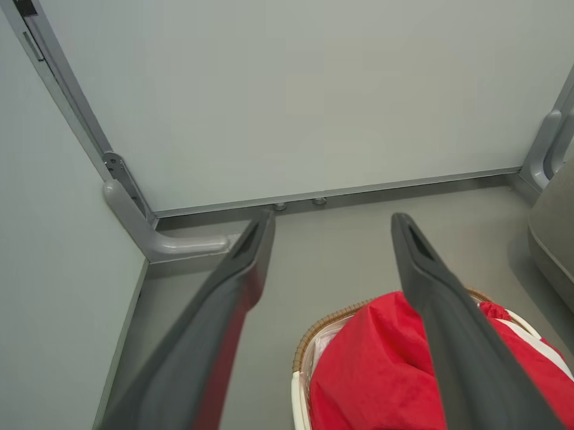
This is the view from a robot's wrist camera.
Input: Could you check which is nearer to the camera, the spot at pixel (332,253) or the spot at pixel (85,189)? Return JSON.
Output: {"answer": "spot at pixel (85,189)"}
Input: What's the spatial distance between the spot at pixel (85,189) and the spot at pixel (332,253)? [cm] Return JSON.
Output: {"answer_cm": 45.4}
Input: distance camera the spot at pixel (301,40)
[cm] Return JSON.
Output: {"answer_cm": 46.8}
Input: How far apart are the spot at pixel (188,68) and the spot at pixel (301,40) in real space, point to point? [cm] Return JSON.
Output: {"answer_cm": 18.9}
Input: How far do you reckon the spot at pixel (97,22) is from the spot at pixel (74,50)? [cm] Return JSON.
Output: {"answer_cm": 5.8}
Input: Estimate the distance between the camera and the spot at pixel (74,50). [cm] Return JSON.
Output: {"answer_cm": 45.7}
